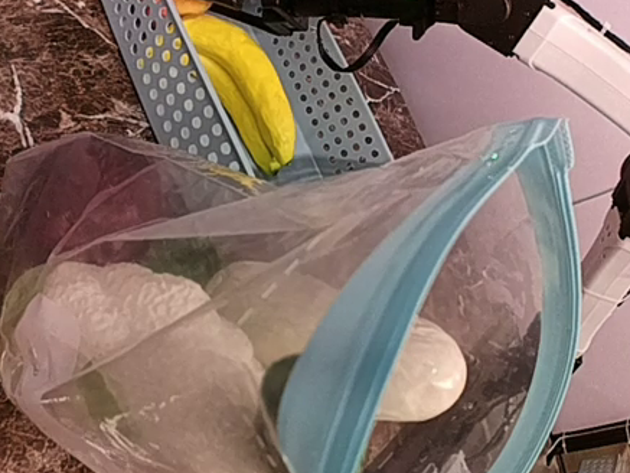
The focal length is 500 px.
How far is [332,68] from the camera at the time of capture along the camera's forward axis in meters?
0.487

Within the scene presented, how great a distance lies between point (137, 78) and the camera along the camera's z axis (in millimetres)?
368

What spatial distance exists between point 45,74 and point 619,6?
2.540ft

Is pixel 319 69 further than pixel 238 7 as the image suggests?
Yes

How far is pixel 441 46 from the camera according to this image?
2.616 feet

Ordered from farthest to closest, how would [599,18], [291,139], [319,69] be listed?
[599,18] → [319,69] → [291,139]

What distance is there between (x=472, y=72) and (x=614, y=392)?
606 mm

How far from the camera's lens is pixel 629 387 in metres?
0.708

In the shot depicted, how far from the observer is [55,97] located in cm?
32.0

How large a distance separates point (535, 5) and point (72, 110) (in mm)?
346

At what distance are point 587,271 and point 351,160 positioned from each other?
0.278 meters

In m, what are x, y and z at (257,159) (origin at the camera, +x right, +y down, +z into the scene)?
(-0.052, -0.070, 0.445)

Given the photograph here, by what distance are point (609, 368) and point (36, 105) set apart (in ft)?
2.889

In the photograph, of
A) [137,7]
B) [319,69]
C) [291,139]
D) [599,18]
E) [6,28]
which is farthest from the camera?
[599,18]

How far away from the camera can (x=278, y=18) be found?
0.365 m

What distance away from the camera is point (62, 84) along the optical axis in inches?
12.92

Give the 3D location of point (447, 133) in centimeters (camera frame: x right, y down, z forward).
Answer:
(22.8, -18.0, 82.5)

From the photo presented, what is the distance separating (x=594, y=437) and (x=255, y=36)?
85.0cm

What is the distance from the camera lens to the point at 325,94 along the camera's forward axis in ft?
1.654

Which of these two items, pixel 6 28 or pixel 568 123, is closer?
pixel 6 28

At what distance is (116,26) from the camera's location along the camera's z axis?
37.1 cm

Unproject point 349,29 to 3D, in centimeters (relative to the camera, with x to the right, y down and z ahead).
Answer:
(5.4, -33.0, 74.2)

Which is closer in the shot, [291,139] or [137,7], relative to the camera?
[137,7]
